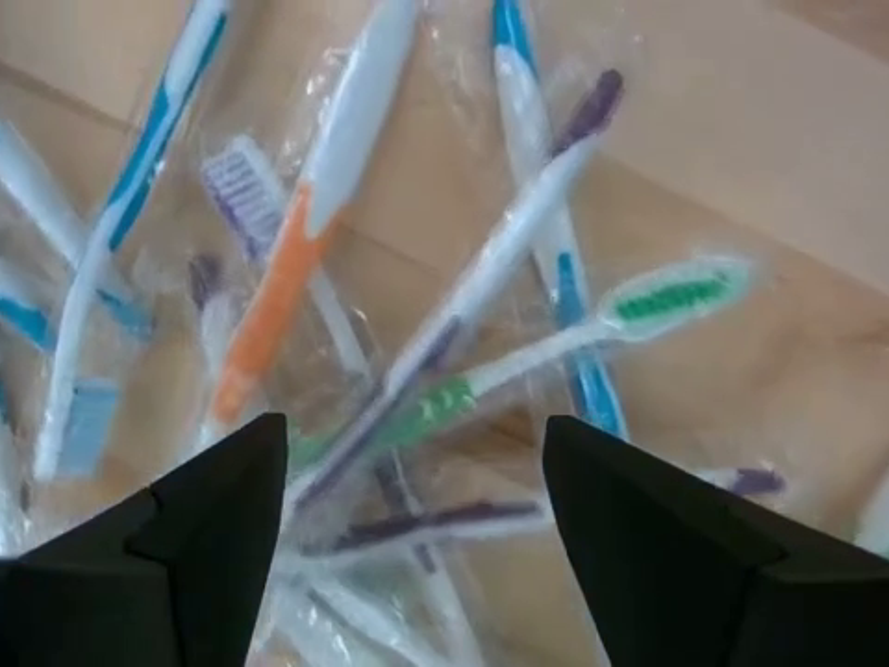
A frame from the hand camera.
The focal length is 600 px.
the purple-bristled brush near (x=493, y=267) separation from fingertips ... 57 millimetres.
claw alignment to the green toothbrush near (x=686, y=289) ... Right by 66 millimetres and up by 16 millimetres.
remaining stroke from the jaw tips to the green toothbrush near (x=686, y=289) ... 41 millimetres.
